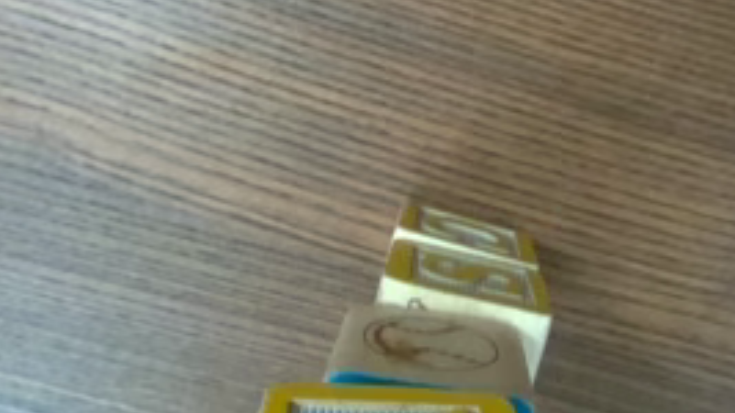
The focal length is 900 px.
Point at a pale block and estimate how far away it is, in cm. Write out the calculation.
Location: (455, 284)
Endpoints: (388, 253), (546, 331)
Span in the image = sqrt((546 - 388)**2 + (331 - 253)**2) = 176 px
True span ~ 3.2 cm
Depth = focal length * true span / span in the image = 900 * 3.2 / 176 = 16.4 cm
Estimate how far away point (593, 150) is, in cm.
20.1
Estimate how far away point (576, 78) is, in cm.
19.7
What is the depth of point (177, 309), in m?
0.218
